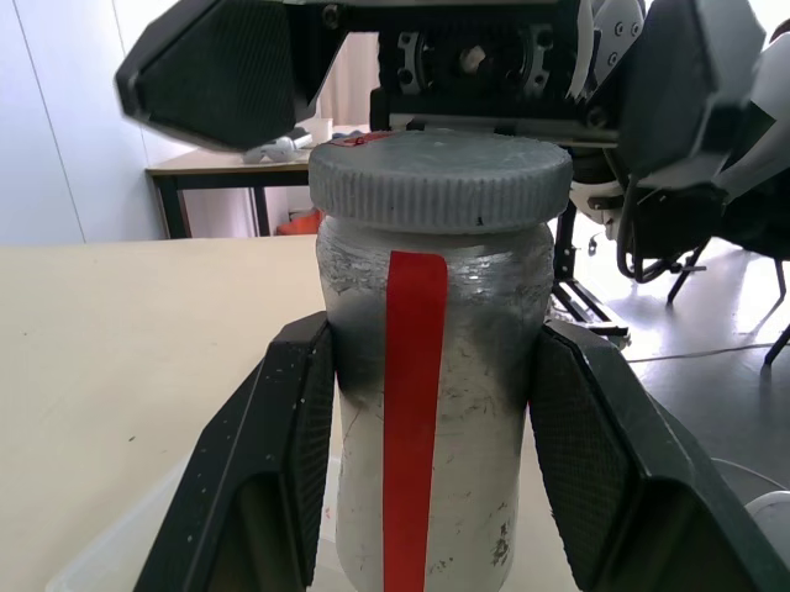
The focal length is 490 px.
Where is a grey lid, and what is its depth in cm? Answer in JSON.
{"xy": [437, 181], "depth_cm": 6.9}
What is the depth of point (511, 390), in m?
0.088
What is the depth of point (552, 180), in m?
0.075
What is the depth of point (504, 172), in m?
0.071
